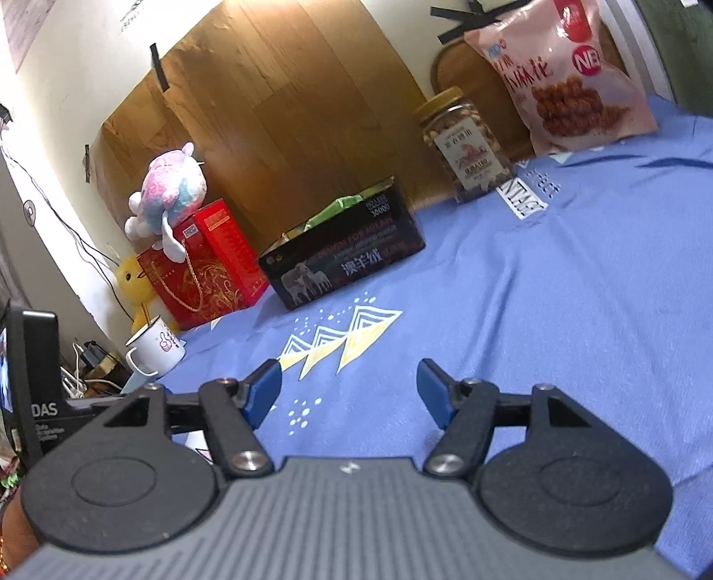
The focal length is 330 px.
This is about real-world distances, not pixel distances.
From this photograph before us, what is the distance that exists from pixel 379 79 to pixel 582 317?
475 millimetres

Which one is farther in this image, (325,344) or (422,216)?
(422,216)

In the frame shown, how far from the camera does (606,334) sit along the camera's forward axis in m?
0.142

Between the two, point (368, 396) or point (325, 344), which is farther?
point (325, 344)

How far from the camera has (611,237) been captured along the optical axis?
0.629 feet

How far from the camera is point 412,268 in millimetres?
348

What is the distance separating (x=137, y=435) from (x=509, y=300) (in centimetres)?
22.6

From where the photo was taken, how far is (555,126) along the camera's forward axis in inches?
14.14

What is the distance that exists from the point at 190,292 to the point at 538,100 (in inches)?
26.62

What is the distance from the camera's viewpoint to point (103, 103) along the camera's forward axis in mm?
546

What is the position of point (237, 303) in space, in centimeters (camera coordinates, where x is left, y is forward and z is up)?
(20.1, 58.3, -3.2)

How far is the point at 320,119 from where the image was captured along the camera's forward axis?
20.33 inches

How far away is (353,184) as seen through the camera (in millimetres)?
573

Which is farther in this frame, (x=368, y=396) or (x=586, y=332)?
(x=368, y=396)

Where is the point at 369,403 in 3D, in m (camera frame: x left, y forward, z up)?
(-0.015, 0.214, -0.079)

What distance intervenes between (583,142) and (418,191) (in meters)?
0.297

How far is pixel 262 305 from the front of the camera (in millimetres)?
503

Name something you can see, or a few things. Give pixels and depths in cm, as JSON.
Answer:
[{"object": "pink snack bag", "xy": [571, 76], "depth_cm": 28.4}, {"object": "gold lid", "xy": [440, 104], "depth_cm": 39.6}]
